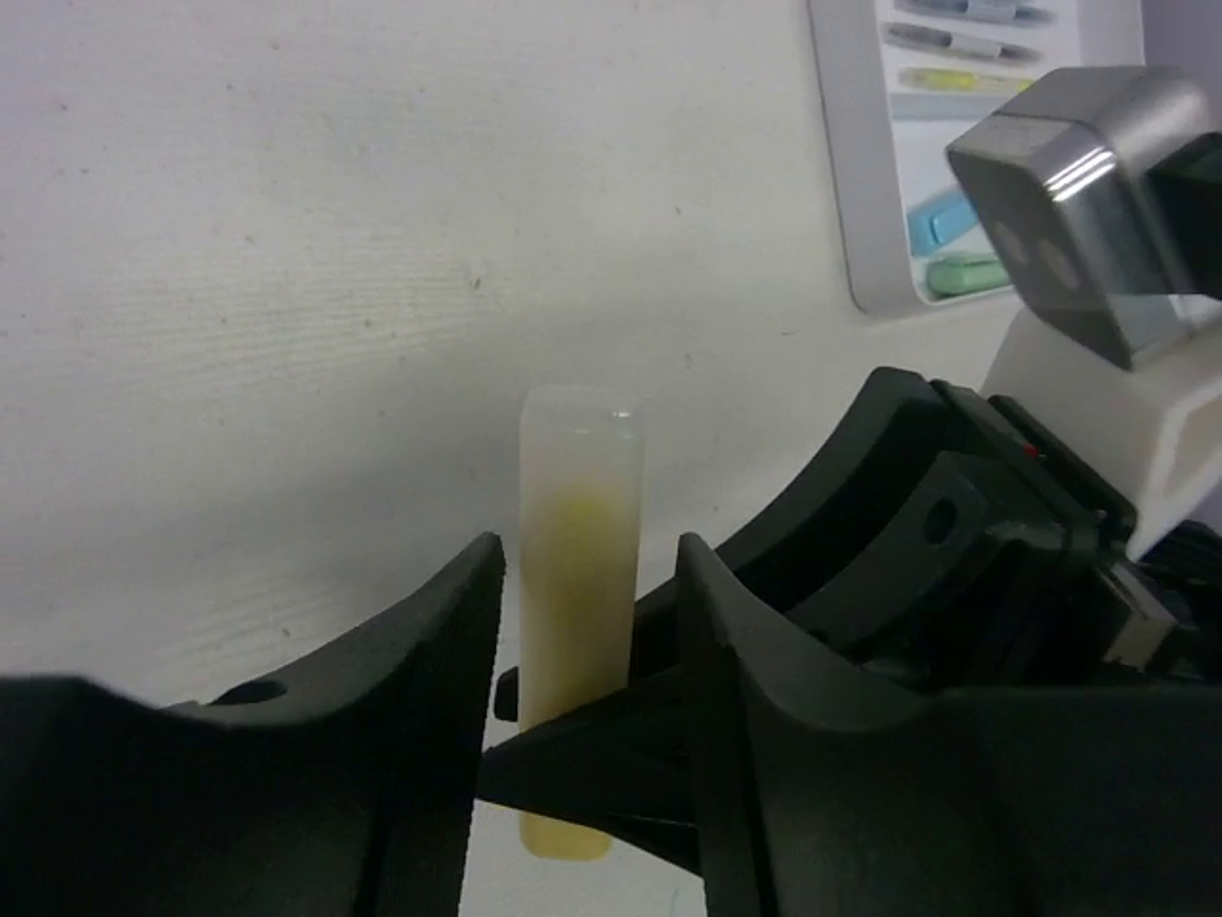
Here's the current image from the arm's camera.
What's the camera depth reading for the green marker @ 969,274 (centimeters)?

43.2 centimetres

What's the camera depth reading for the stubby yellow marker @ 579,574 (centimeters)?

14.2 centimetres

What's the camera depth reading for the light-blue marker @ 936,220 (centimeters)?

40.2 centimetres

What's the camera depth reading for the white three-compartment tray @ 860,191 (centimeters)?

36.4 centimetres

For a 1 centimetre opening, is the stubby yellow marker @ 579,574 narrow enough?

no

